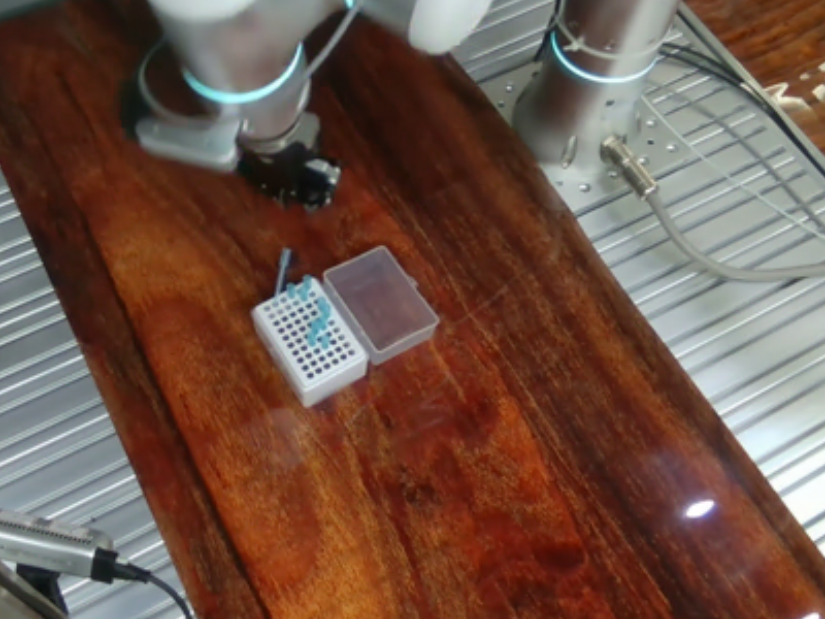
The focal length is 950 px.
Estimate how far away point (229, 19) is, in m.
0.661
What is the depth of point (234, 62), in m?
0.710
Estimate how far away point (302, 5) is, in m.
0.700
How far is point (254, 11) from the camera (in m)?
0.668
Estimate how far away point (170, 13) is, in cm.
65.9
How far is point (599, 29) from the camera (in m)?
1.022
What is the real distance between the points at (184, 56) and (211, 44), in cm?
4.4
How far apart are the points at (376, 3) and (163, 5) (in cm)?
15.4
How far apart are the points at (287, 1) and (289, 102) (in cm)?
12.2
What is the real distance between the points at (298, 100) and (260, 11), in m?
0.140
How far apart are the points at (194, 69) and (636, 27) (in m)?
0.513
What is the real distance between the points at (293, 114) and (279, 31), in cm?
11.7
